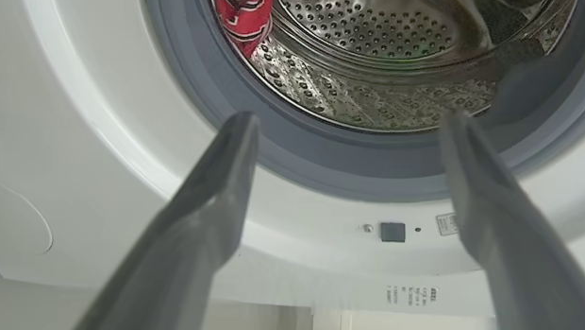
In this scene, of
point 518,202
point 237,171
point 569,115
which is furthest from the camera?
point 569,115

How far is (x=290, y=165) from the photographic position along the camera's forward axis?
15.68 inches

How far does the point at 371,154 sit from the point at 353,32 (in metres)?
0.352

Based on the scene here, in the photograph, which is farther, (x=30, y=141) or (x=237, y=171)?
(x=30, y=141)

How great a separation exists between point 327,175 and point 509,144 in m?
0.155

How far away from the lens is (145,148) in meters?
0.423

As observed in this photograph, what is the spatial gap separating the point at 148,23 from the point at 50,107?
0.379 feet

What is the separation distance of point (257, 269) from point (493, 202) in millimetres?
395

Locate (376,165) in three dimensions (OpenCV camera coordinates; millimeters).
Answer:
(77, 1, 423)

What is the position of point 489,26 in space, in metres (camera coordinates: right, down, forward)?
(0.294, -0.204, 0.645)

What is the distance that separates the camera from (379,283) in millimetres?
443

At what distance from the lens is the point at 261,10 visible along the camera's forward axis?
1.388 ft

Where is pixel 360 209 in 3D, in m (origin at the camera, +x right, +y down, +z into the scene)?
(0.060, 0.039, 0.410)

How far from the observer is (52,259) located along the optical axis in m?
0.535

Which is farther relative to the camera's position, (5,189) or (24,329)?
(24,329)

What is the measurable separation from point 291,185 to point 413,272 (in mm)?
140

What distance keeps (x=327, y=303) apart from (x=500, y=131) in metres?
0.226

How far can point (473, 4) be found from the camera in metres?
0.636

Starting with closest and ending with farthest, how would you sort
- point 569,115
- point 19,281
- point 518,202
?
point 518,202 → point 569,115 → point 19,281

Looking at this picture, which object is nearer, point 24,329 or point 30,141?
point 30,141

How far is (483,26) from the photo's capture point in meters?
0.651

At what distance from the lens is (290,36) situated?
725 millimetres

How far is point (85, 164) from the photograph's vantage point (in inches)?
16.87
